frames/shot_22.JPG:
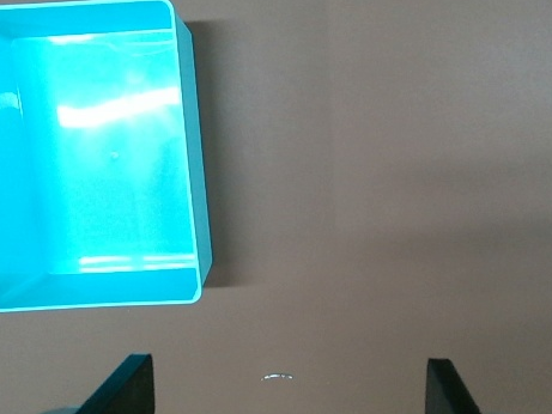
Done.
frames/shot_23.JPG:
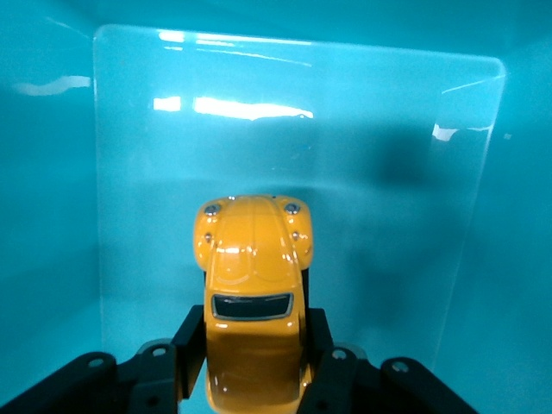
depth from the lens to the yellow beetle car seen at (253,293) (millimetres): 123
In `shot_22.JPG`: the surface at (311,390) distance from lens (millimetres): 642
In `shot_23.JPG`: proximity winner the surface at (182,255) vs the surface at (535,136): surface at (535,136)
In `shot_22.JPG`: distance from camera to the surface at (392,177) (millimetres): 580
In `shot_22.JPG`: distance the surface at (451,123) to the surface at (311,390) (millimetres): 407
